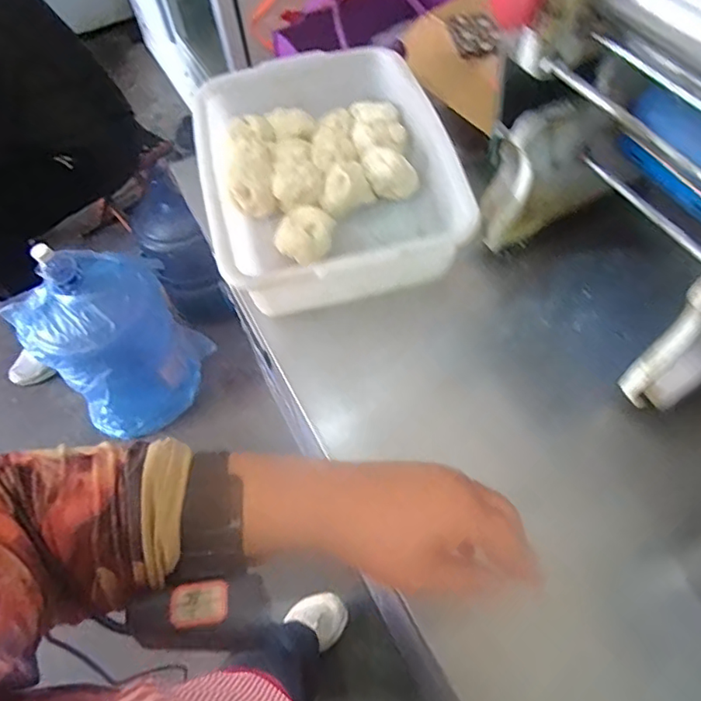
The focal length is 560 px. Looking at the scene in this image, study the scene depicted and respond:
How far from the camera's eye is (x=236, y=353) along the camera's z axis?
154.4cm

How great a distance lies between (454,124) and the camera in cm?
74.9

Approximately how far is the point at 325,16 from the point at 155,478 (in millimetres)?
849

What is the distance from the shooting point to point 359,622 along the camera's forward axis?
115.8cm

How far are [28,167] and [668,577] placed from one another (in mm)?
1394

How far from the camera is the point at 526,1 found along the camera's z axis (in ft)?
1.255

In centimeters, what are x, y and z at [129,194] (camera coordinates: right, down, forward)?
(-69.5, -49.1, 177.4)

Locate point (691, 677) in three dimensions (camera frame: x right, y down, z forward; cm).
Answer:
(27.9, 26.7, 46.3)

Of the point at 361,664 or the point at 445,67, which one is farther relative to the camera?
the point at 361,664

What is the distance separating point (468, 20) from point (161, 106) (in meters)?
1.961

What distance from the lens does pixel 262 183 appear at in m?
0.667

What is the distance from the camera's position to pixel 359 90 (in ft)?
2.461

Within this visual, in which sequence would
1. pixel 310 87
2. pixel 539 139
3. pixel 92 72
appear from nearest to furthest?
1. pixel 539 139
2. pixel 310 87
3. pixel 92 72

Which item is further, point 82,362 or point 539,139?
point 82,362

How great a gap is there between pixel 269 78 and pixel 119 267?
0.652 metres

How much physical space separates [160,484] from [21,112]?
1185mm

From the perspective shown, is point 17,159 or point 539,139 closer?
point 539,139

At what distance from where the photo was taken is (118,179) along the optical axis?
1447mm

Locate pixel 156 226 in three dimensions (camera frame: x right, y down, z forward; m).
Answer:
(-0.461, -0.295, 1.342)

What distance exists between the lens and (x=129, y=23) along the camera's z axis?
93.82 inches

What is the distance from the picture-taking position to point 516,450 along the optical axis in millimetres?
608

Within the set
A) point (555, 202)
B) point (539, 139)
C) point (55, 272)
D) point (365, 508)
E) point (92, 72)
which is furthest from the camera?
point (92, 72)

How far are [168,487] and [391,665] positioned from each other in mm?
1009
